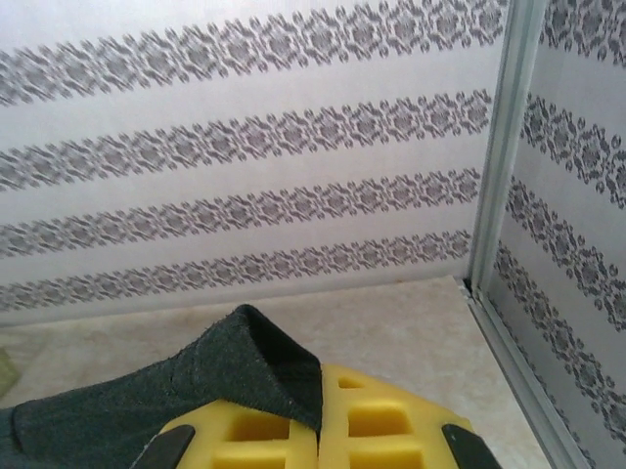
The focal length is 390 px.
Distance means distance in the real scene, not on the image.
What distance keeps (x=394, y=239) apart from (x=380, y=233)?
3.5 centimetres

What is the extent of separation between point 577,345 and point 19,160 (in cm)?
88.9

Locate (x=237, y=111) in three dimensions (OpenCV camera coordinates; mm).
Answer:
(-118, -198, 599)

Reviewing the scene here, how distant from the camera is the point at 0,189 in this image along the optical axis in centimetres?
64.8

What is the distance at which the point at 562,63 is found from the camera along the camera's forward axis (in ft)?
1.571

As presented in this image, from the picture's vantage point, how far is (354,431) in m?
0.072

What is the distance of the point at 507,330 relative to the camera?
688 millimetres

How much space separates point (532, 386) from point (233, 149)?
60.3cm

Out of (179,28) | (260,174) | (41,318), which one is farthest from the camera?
(41,318)

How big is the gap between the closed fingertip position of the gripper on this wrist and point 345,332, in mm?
630

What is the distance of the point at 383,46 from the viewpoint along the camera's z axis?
0.555 meters

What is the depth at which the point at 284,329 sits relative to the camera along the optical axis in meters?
0.728

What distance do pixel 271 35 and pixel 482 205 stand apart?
0.456m

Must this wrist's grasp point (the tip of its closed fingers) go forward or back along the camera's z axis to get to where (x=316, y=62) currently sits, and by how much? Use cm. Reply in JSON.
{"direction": "forward", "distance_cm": 46.9}

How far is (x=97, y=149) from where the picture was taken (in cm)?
61.9

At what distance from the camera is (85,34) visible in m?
0.527

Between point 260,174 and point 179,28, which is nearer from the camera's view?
point 179,28

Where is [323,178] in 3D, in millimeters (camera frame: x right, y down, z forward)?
(18, -105, 671)

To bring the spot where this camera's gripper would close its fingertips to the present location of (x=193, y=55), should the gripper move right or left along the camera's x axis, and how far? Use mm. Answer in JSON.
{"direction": "left", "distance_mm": 173}

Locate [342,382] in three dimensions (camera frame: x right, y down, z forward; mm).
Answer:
(6, 30, 81)

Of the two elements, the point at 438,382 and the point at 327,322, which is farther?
the point at 327,322

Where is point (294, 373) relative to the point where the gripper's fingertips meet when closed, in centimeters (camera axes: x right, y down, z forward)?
(-0.5, -0.6, -1.0)

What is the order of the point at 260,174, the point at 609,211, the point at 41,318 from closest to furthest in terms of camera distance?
the point at 609,211
the point at 260,174
the point at 41,318

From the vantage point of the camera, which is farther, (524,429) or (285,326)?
(285,326)

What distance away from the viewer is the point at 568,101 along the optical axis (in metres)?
0.477

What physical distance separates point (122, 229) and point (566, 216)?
0.717m

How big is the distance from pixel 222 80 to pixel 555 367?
66.1cm
